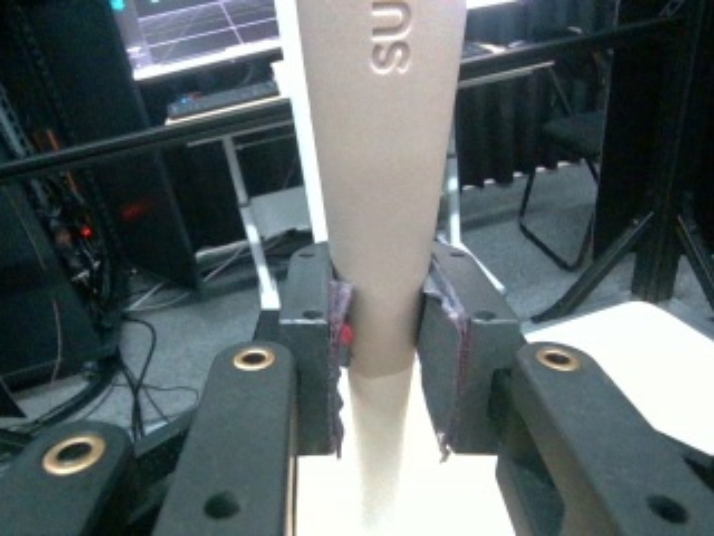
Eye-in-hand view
The surface at [226, 179] is it farther from camera than the surface at [322, 418]?
a: No
b: Yes
b
The surface at [139, 77] is it farther from camera than the surface at [695, 286]?
a: Yes
b: No
b
The surface at [648, 206] is it farther from camera than the surface at [478, 494]?
a: No
b: Yes
b
Could you tell me how far apart the surface at [695, 286] and the surface at [226, 179] really are?
a: 1.73 meters
b: 0.95 meters
a
Could you estimate how far the surface at [27, 278] is from the camera?
a: 0.67 meters
b: 0.17 meters
c: 1.33 meters
d: 0.33 meters
c
